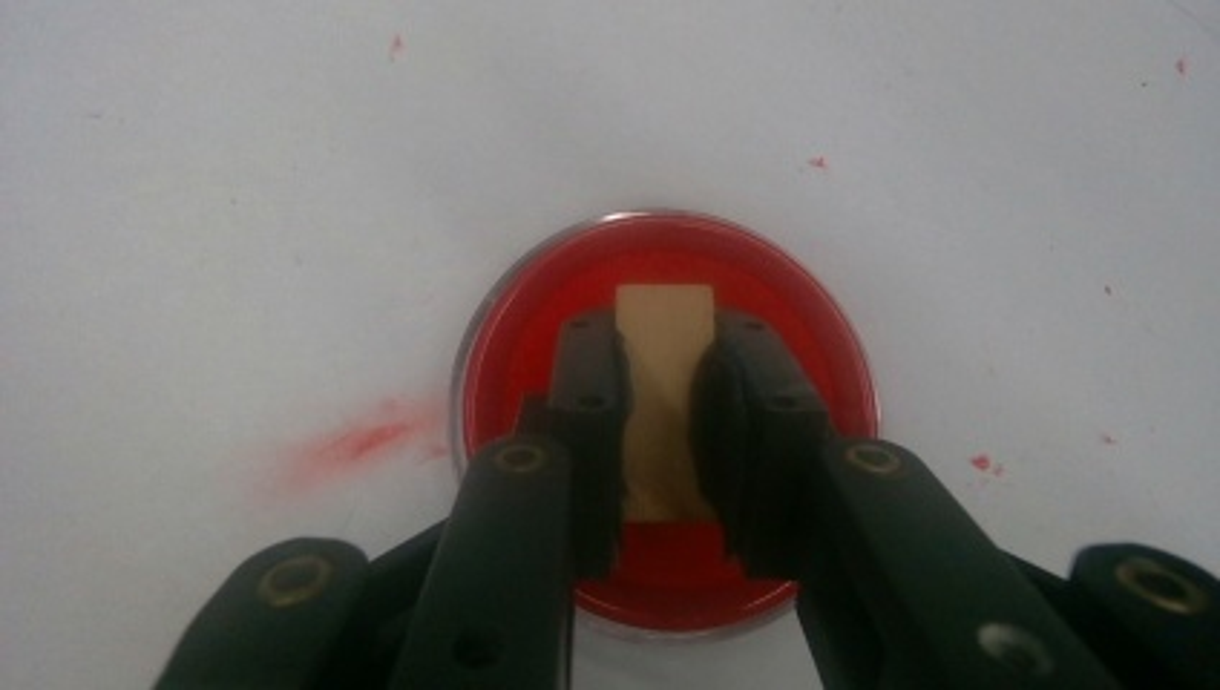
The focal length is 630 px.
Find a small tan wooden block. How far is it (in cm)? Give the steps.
Position in the image: (663, 311)
Opposite edges: (664, 286), (664, 518)
Size in the image = 518 - 286 = 232 px
Real size ~ 3.5 cm
Depth = focal length * real size / size in the image = 630 * 3.5 / 232 = 9.5 cm
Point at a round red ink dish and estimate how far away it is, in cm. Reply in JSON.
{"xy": [674, 593], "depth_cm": 10.5}
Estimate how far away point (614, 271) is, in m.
0.121
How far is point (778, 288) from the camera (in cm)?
12.3
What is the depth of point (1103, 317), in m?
0.144
